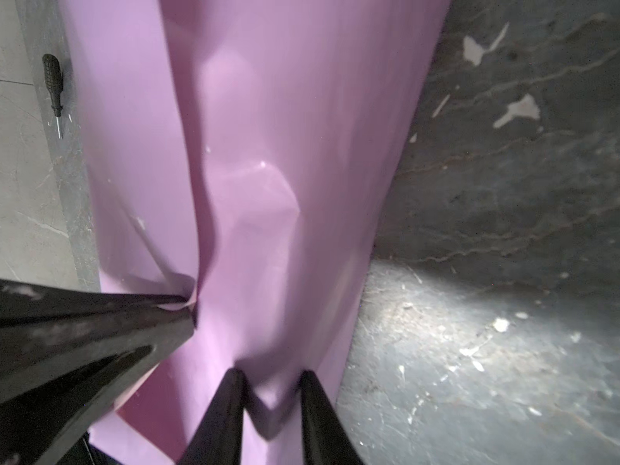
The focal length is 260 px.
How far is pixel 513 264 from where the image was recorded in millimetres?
107

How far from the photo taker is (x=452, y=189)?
111mm

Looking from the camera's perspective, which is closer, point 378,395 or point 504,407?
point 504,407

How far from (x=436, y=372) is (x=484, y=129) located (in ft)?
0.324

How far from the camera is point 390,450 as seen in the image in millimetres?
153

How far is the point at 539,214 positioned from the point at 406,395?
0.315 ft

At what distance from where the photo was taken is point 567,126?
3.66 inches

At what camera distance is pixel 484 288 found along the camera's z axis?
113 mm

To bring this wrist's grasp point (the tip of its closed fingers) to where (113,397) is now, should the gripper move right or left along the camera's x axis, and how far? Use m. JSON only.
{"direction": "left", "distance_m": 0.058}

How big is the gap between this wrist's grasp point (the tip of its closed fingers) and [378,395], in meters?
0.082

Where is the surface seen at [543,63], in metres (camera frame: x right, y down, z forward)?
(0.070, -0.049, 0.092)

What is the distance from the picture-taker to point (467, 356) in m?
0.122

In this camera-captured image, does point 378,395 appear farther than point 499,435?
Yes

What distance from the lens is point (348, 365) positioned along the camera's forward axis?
155 mm

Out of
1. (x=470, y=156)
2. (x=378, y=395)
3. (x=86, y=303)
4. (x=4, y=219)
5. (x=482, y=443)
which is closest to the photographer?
(x=86, y=303)

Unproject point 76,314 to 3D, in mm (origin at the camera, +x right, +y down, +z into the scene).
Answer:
(-73, 24, 72)

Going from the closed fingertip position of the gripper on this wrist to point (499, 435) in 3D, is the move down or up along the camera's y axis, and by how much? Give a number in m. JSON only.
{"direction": "down", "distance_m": 0.029}

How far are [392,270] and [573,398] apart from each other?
7.0cm

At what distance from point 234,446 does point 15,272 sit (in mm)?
666

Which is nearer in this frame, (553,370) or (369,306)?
(553,370)

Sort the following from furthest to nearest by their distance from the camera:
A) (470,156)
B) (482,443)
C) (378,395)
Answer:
1. (378,395)
2. (482,443)
3. (470,156)

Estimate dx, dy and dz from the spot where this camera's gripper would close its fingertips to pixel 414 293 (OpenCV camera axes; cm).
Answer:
(6.2, -2.4, 3.4)

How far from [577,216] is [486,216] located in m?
0.022

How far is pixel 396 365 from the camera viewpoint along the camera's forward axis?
139mm

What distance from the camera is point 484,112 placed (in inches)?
3.98

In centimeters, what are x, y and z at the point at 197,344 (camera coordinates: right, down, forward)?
(-4.9, 4.5, 10.6)

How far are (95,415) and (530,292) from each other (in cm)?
16.3
